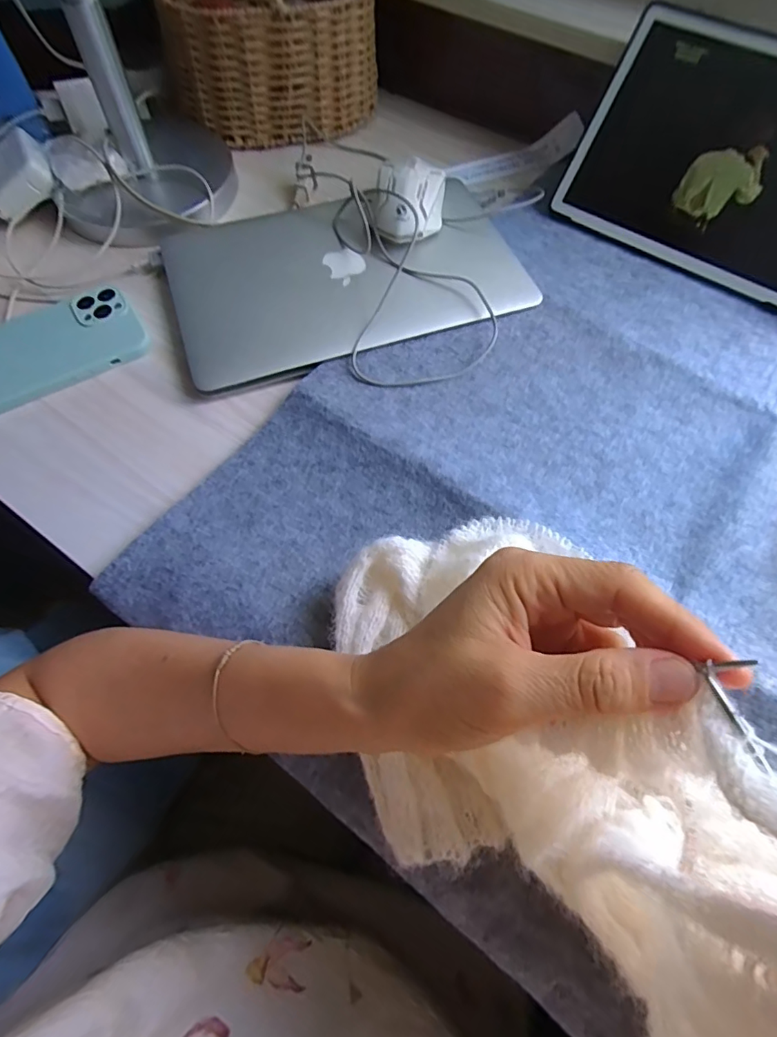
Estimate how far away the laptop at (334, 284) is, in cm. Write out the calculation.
Edges: (174, 318), (501, 237)
True size: about 29.6 cm
Size in pixels = sqrt((501 - 174)^2 + (318 - 237)^2) = 337 px
Focal length: about 500 px
Depth = focal length * true size / size in pixels = 500 * 29.6 / 337 = 43.9 cm
